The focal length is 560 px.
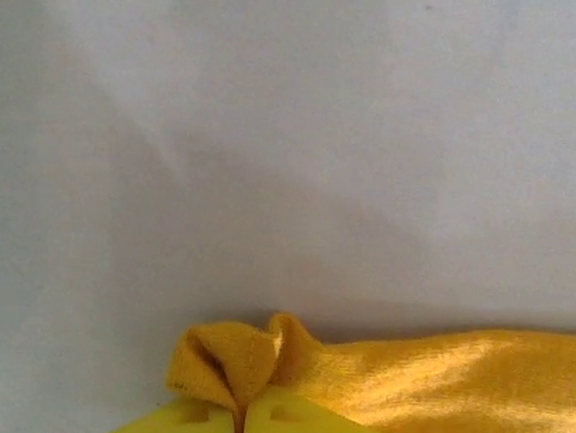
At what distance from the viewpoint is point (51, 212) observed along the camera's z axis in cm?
8.0

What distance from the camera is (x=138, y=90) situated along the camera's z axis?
74mm

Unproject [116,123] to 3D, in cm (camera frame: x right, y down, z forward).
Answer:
(-2.4, -1.3, 7.5)

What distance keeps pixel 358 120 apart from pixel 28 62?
1.79 inches

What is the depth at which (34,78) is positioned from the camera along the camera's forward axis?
0.07 metres

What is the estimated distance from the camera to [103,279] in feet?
0.28

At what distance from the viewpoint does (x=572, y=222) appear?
0.08m

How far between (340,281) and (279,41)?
0.04m

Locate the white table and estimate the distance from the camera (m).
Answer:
[276,85], 0.075 m

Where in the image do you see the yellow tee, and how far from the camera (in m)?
[514,411], 0.091 m

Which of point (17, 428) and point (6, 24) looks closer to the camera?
point (6, 24)

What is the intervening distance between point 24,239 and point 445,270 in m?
0.06

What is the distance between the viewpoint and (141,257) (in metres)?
0.08

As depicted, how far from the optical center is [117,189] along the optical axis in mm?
79

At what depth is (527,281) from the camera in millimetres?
87

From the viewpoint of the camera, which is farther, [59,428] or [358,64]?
[59,428]

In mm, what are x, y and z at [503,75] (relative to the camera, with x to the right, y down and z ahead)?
(28, -19, 75)
